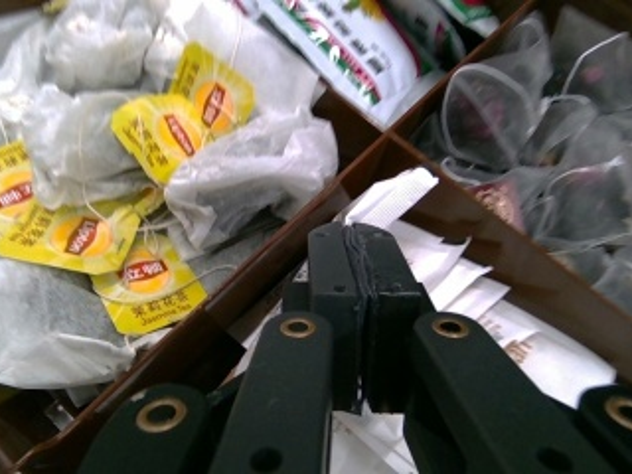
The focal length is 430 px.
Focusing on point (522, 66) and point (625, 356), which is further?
point (522, 66)

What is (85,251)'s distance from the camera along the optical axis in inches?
4.58

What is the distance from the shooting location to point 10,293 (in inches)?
4.06

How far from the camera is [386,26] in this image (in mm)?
175

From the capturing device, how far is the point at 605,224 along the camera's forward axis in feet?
0.48

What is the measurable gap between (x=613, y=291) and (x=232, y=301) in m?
0.12

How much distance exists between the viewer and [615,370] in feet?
0.44

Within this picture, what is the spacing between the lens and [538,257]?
12.8cm

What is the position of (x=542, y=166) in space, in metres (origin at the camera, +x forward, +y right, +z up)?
(0.156, 0.082, 0.025)

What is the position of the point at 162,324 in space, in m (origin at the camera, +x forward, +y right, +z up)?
(0.117, -0.042, -0.024)

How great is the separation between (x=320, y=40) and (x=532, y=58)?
8.8 centimetres

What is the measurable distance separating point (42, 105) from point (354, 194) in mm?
92

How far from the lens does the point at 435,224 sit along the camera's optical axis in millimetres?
145

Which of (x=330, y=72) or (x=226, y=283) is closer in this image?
(x=226, y=283)

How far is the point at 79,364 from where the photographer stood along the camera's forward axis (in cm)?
9.2

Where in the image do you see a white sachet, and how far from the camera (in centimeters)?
[395, 194], 10.9 centimeters

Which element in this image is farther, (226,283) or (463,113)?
(463,113)

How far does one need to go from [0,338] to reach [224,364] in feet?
0.19
